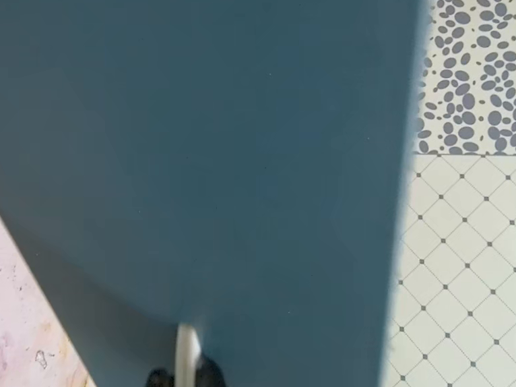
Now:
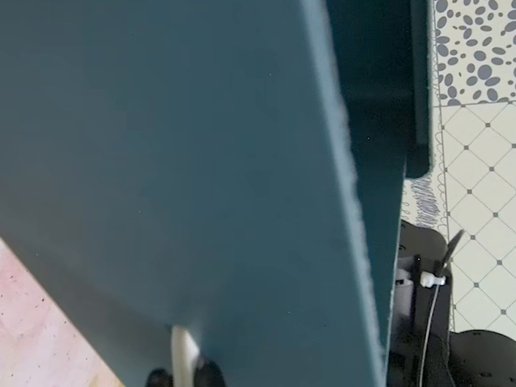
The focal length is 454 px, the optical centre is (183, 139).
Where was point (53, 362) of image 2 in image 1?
out of view
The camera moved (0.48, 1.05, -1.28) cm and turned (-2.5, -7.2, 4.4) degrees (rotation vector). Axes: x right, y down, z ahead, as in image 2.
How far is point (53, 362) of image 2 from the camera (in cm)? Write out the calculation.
In image 1: out of view, so can't triangulate
Depth by eye ≈ 30.0 cm
